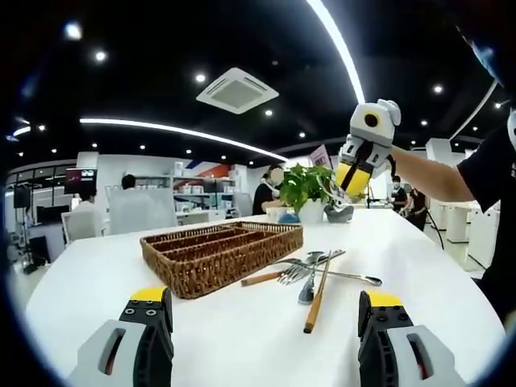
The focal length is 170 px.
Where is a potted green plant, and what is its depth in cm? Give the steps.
Location: (301, 193)
Opposite edges: (299, 218), (309, 167)
Span in pixels = sqrt((309 - 299)**2 + (218 - 167)**2) = 52 px
Physical span ~ 26.8 cm
Distance = focal length * physical span / span in pixels = 170 * 26.8 / 52 = 87.6 cm
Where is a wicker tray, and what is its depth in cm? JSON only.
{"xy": [197, 261], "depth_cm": 19.5}
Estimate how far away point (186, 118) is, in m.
2.771
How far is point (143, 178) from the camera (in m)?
3.566
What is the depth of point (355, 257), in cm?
30.7
